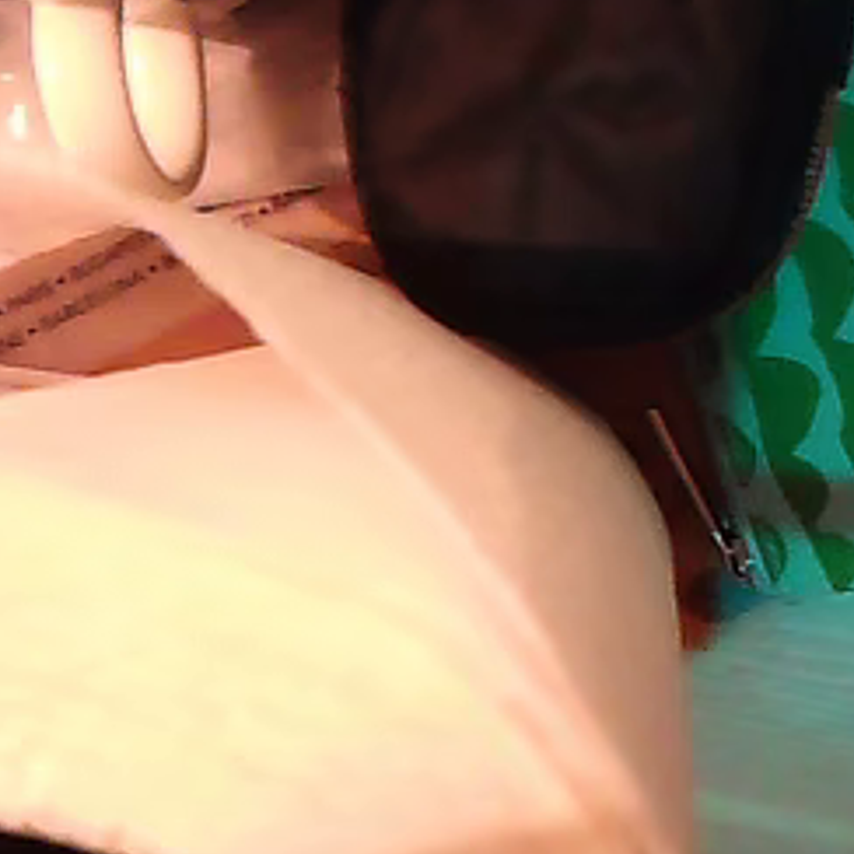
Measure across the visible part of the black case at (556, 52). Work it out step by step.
Real size ≈ 8.1 cm
Edges: (348, 52), (848, 52)
Size in the image = 848 - 348 = 500 px
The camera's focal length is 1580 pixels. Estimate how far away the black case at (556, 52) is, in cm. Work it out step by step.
Depth = focal length * real size / size in the image = 1580 * 8.1 / 500 = 25.6 cm
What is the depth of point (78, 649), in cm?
10.7
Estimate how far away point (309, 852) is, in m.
0.109
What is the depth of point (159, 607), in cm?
10.5
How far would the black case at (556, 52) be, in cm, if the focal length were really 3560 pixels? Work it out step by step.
Depth = focal length * real size / size in the image = 3560 * 8.1 / 500 = 57.7 cm
